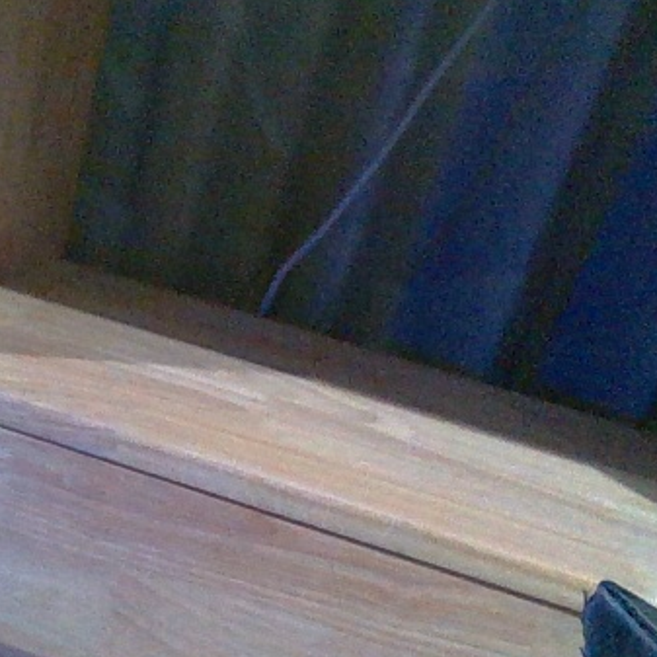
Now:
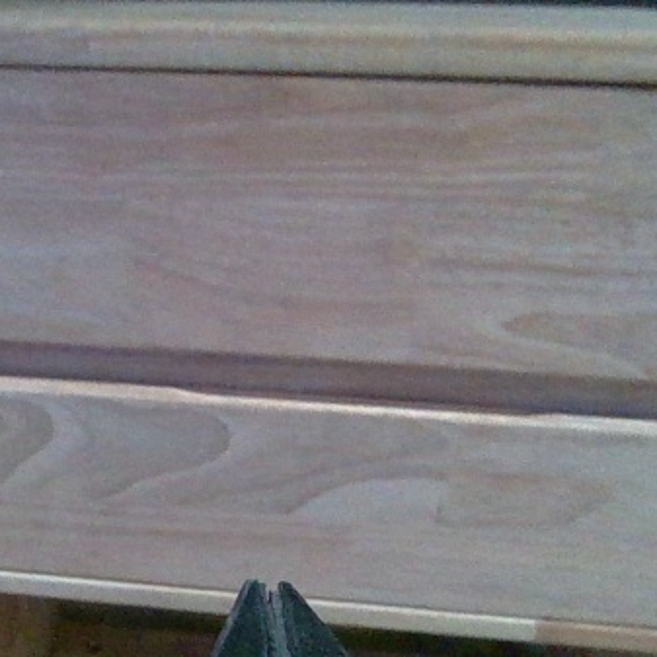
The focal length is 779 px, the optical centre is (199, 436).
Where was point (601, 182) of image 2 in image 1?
out of view
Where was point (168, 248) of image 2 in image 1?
[143, 610]
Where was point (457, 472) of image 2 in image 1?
out of view
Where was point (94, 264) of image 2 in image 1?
[76, 602]
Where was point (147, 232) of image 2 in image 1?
[128, 593]
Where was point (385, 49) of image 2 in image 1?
[362, 523]
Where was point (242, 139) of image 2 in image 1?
[227, 551]
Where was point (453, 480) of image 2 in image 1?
out of view
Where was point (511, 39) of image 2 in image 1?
[468, 546]
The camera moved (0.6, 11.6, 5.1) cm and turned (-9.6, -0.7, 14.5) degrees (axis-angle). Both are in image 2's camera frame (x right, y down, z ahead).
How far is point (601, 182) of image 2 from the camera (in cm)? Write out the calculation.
In image 1: out of view, so can't triangulate
Depth by eye ≈ 33.2 cm
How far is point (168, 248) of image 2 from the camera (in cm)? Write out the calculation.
In image 1: (143, 610)
Lens distortion: small
Corrected for the turn = (143, 610) rotated by (9.6, 0.7, -14.5) degrees = (182, 485)
Parallax in y = 485 - 248 = 237 px
Pixels from centre = 485 - 436 = 49 px
Depth = (focal length · move down - pixels from centre · move ahead) / parallax = (779 · 11.6 - 49 · 5.1) / 237 = (9036.4 - 249.9) / 237 = 8786.5 / 237 = 37.1 cm
